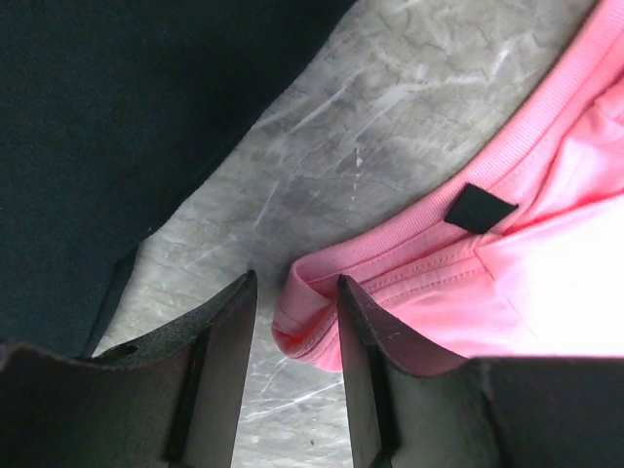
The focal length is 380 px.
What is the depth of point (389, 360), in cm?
6.8
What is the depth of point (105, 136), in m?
0.09
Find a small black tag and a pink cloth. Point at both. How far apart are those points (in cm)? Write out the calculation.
Small black tag: pixel (478, 210), depth ≈ 13.2 cm
Pink cloth: pixel (533, 287), depth ≈ 15.1 cm
Difference in the image plane ≈ 4.3 cm
Depth difference = 15.1 - 13.2 = 1.9 cm
Straight-line distance = √(difference in the image plane² + depth difference²) = √(4.3² + 1.9²) = 4.7 cm
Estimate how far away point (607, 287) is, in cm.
15.7
